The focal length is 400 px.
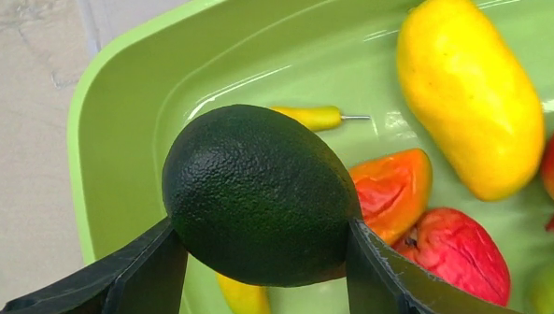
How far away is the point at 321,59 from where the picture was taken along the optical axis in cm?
27.7

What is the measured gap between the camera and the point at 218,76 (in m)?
0.283

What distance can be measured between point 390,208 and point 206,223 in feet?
0.440

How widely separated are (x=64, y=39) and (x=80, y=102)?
0.422 feet

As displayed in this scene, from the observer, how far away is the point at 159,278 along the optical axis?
4.16 inches

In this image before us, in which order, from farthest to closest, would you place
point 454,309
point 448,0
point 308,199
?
1. point 448,0
2. point 308,199
3. point 454,309

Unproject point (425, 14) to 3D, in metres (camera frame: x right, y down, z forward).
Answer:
(0.083, -0.079, 0.221)

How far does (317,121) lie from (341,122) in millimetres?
20

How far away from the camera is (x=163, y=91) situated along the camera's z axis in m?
0.277

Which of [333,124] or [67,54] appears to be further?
[67,54]

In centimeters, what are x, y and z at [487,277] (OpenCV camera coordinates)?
(10.9, 6.2, 20.2)

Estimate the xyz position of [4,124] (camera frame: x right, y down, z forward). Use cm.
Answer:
(-23.2, -2.7, 34.5)

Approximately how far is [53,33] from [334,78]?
0.235 m

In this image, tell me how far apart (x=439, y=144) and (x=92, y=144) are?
0.675 feet

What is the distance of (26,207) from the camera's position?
340 mm

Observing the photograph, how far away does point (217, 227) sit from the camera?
0.396ft

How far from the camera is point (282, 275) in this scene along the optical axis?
128 millimetres

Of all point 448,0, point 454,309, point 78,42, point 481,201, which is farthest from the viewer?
point 78,42

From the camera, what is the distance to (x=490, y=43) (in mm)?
206

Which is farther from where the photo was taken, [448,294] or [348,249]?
[348,249]

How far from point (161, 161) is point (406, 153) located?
173 mm

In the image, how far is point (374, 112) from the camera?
27.0 cm
